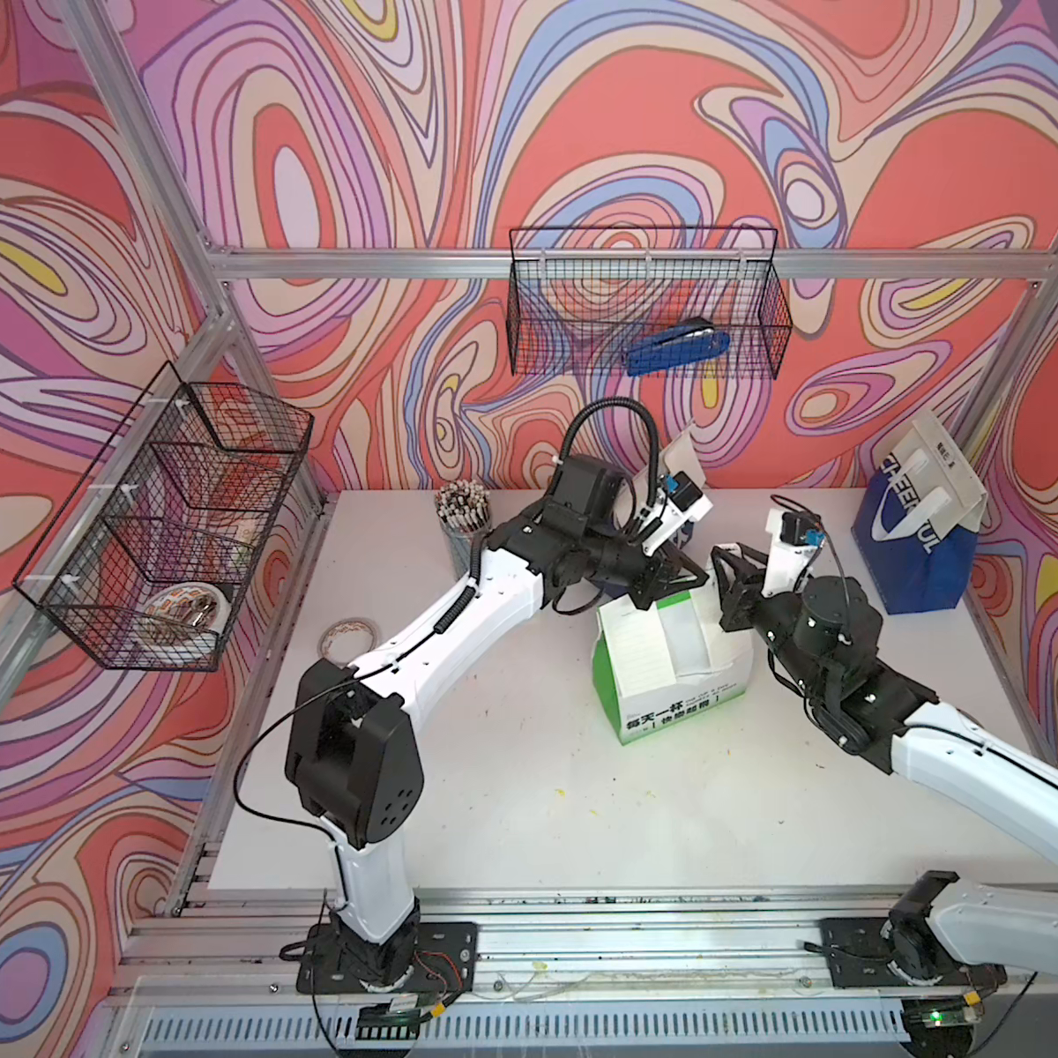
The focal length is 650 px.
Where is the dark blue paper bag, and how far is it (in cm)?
(917, 522), 94.4 cm
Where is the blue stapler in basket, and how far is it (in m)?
(697, 339), 0.904 m
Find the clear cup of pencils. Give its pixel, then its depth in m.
(462, 508), 0.956 m
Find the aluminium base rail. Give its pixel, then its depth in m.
(559, 972), 0.743 m
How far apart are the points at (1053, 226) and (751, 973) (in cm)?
104.2
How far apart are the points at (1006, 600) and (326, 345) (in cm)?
116.5
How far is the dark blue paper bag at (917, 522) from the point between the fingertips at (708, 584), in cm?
38.9
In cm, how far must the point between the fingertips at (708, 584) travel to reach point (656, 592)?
7.6
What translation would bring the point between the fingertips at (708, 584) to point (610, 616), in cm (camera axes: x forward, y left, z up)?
-1.3, 11.6, -3.7
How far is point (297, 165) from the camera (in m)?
0.827
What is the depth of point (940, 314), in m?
0.993
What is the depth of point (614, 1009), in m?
0.721
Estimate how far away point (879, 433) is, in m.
1.167
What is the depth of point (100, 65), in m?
0.713
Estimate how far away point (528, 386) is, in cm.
109.3
